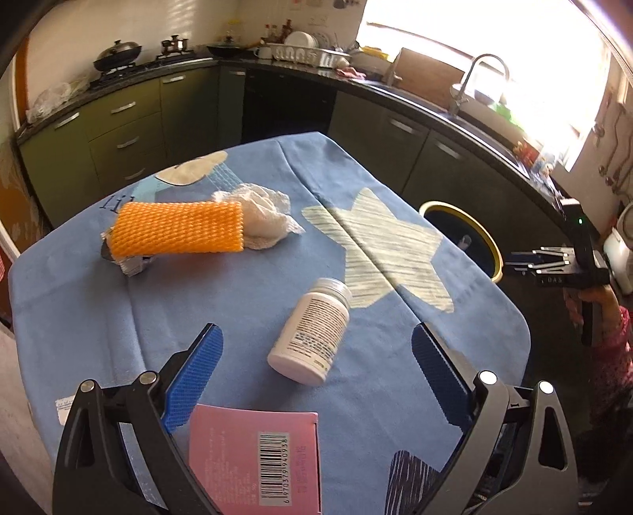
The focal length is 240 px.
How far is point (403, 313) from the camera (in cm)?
24.7
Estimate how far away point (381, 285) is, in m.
0.267
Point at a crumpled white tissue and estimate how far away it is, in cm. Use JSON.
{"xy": [260, 216], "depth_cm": 26.0}
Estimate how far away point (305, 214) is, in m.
0.316
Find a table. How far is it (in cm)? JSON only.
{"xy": [494, 317], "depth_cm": 26.8}
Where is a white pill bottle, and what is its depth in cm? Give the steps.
Position in the image: (311, 330)
Opposite edges: (289, 317), (340, 342)
Span in the image = sqrt((340 - 289)^2 + (342 - 317)^2) = 57 px
Actual span: about 4.4 cm
Distance from the camera = focal length * actual span / span in the image = 240 * 4.4 / 57 = 18.5 cm
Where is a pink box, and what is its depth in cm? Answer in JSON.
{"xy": [253, 459], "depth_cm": 10.1}
